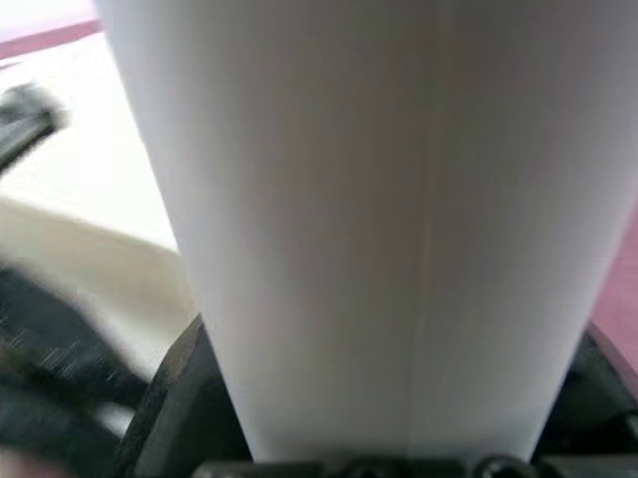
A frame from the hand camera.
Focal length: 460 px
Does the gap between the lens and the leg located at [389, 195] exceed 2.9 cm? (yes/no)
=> Yes.
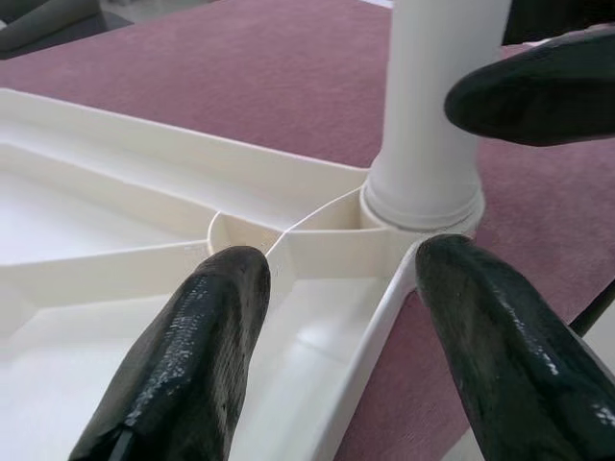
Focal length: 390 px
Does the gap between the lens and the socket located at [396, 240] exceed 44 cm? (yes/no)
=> No.
